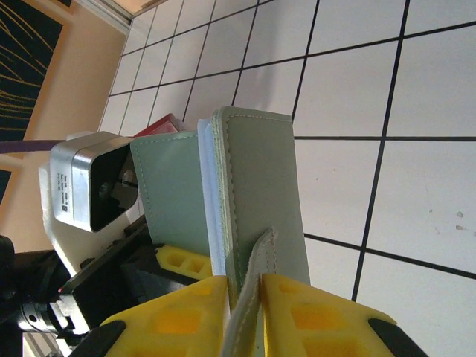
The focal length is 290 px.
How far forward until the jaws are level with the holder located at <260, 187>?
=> 30 mm
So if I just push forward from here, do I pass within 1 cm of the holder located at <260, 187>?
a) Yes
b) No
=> b
